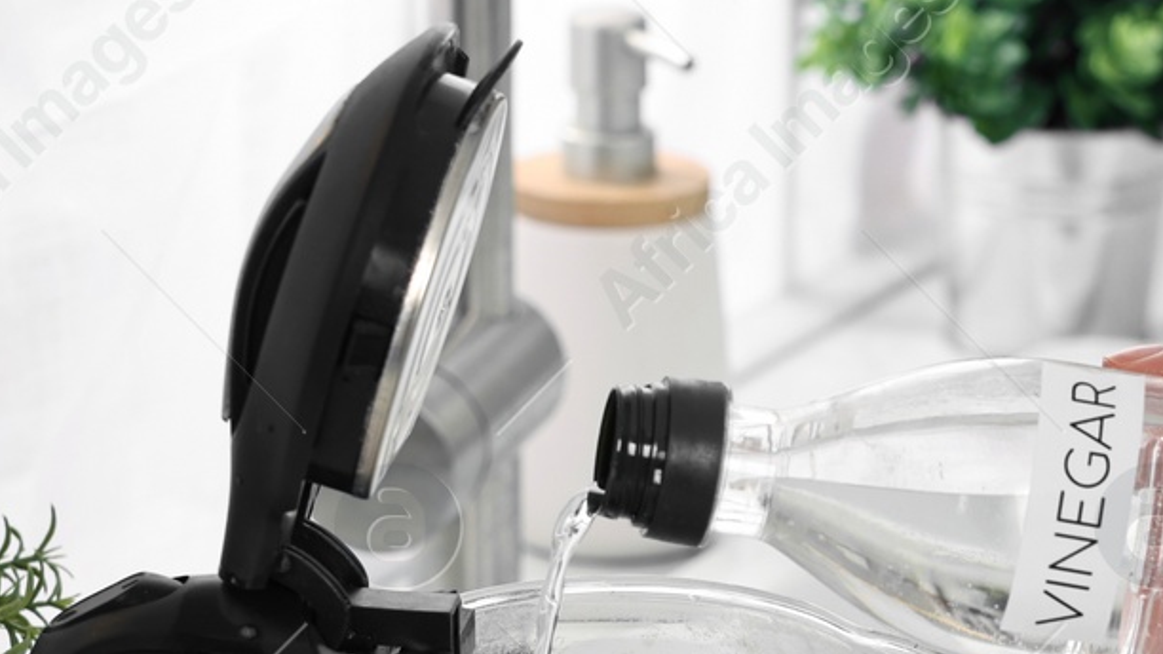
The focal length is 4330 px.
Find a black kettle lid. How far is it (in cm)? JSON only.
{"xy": [354, 295], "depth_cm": 77.1}
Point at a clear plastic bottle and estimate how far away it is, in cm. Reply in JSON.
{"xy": [1160, 533], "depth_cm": 100.5}
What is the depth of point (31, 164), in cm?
122.6
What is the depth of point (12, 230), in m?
1.23
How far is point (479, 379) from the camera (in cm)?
111.4
